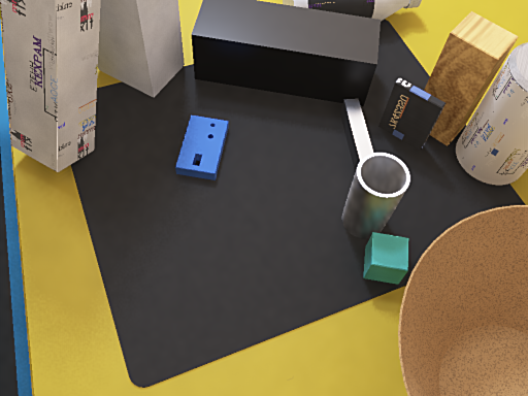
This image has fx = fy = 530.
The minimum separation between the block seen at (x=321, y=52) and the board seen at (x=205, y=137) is 5.5 centimeters.
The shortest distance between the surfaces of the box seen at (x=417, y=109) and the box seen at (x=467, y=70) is 1.5 centimeters.
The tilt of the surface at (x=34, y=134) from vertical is 21 degrees.
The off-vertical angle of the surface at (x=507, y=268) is 32 degrees.
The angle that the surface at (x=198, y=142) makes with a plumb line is 90 degrees.
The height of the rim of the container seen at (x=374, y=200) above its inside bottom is 6.9 centimeters.
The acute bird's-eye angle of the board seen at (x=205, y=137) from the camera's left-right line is 81 degrees.
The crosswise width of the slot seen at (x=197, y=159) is 0.7 centimeters.
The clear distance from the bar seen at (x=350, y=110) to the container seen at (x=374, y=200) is 2.4 centimeters.
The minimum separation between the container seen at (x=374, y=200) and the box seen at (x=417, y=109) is 8.0 centimeters.
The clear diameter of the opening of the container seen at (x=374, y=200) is 3.6 centimeters.
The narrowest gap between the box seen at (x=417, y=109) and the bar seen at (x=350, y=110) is 2.1 centimeters.
